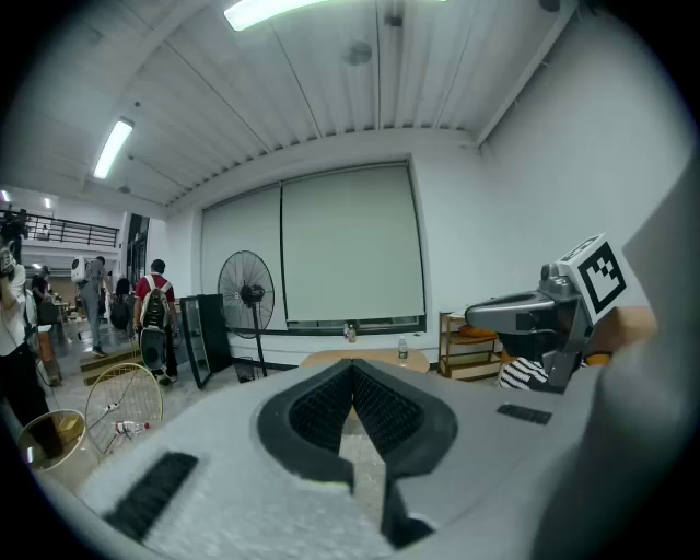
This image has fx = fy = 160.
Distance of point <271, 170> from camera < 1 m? No.
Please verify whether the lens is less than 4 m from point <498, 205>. Yes.
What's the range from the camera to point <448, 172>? 1.63 m.
